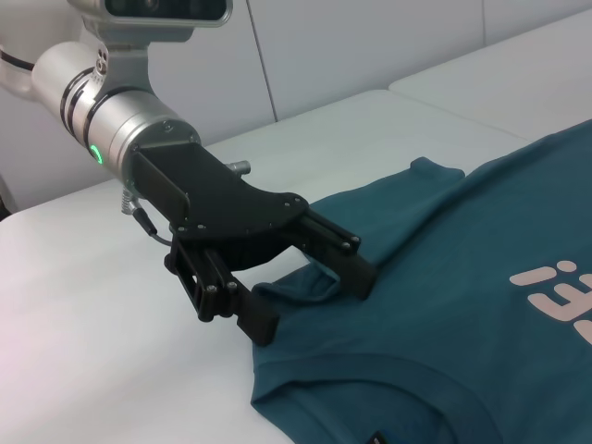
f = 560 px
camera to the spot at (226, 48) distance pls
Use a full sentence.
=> In this image, the depth of the spot at (226, 48) is roughly 0.810 m.
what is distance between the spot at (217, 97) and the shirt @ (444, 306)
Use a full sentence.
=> The real-world distance between the spot at (217, 97) and the shirt @ (444, 306) is approximately 0.540 m.
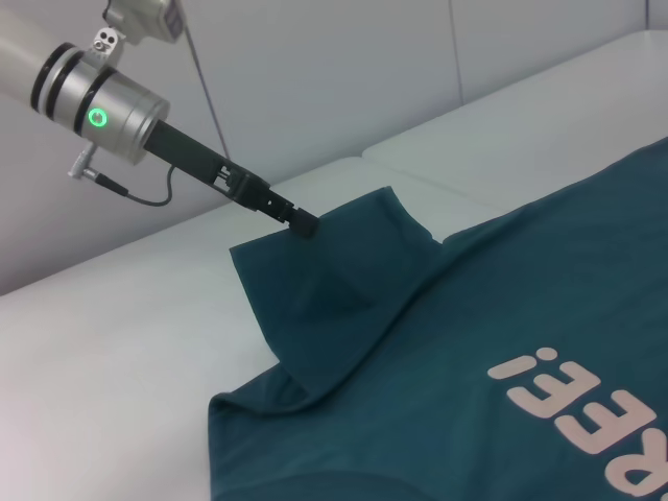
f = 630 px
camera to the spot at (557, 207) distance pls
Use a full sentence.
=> In this image, the depth of the spot at (557, 207) is roughly 0.627 m.
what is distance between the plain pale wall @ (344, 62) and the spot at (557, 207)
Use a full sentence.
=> The real-world distance between the plain pale wall @ (344, 62) and the spot at (557, 207) is approximately 0.408 m.
